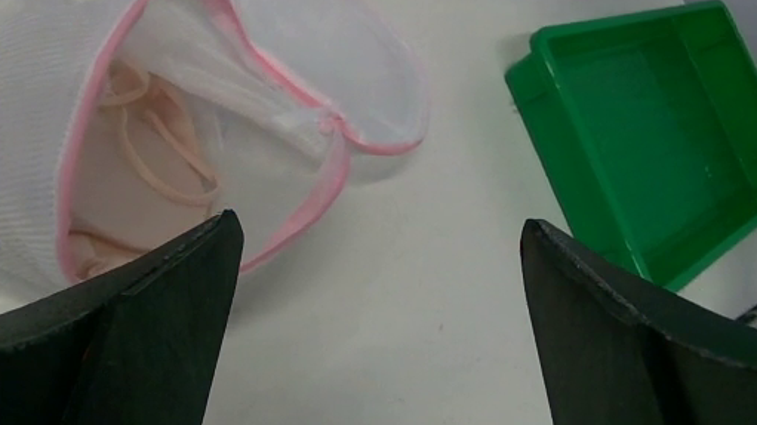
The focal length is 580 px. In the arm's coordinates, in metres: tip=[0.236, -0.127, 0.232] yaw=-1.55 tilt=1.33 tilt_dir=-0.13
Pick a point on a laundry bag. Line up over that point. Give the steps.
Laundry bag: pixel (126, 122)
Where the gripper would land: (180, 324)
Error right in the image ≈ -0.052 m
Error up in the image ≈ 0.093 m
Image right, in the arm's axes = (cos(yaw), sin(yaw)) = (cos(-1.55), sin(-1.55)) = (0.021, -1.000)
Image up, in the arm's axes = (-sin(yaw), cos(yaw)) = (1.000, 0.021)
Move = error right * image right + error up * image up = -0.052 * (0.021, -1.000) + 0.093 * (1.000, 0.021) = (0.092, 0.054) m
Goal = tip + move = (0.236, -0.127) + (0.092, 0.054) = (0.328, -0.073) m
Length of the move = sqrt(0.092^2 + 0.054^2) = 0.107 m
Lined up to begin with (within 0.02 m)? 0.107 >= 0.02, so no
